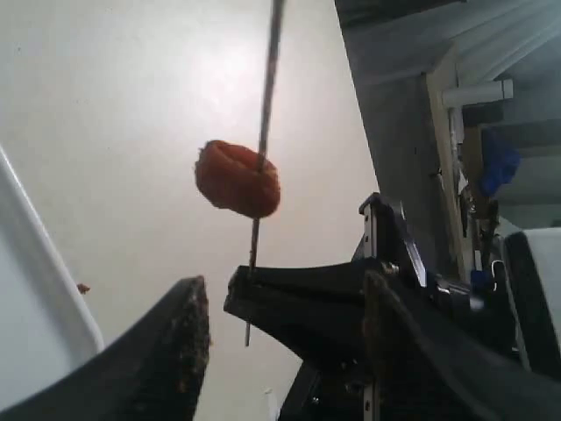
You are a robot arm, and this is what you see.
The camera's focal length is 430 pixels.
Question: depth of the spot at (188, 338)
Answer: 9.8cm.

Question: Find the depth of the spot at (482, 29).
Answer: 218.0cm.

Question: Which of the spot at (159, 317) or the spot at (80, 201) is the shorter distance from the camera?
Answer: The spot at (159, 317).

Question: Of the two, the spot at (83, 255) and the spot at (422, 22), which one is farther back?
Answer: The spot at (422, 22).

